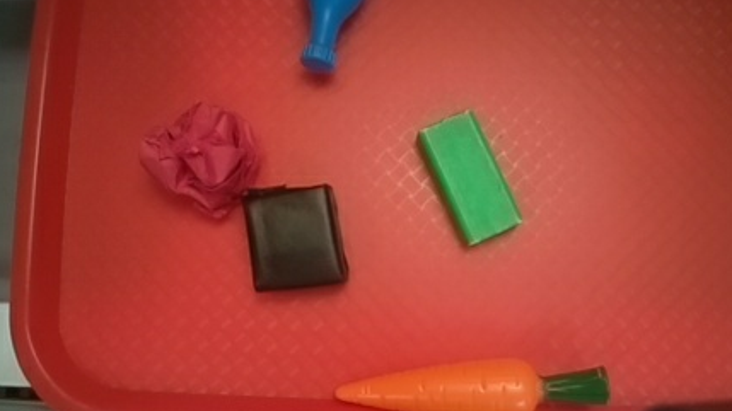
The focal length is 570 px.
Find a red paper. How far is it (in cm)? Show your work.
Position in the image: (203, 156)
Edges: (167, 123), (245, 191)
Size in the image = √((245 - 167)² + (191 - 123)²) = 103 px
Physical size ≈ 4.4 cm
Distance = focal length × physical size / size in the image = 570 × 4.4 / 103 = 24.3 cm
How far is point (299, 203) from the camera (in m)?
0.253
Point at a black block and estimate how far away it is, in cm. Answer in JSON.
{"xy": [296, 237], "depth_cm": 25.3}
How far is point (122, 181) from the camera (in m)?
0.266
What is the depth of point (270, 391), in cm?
26.1
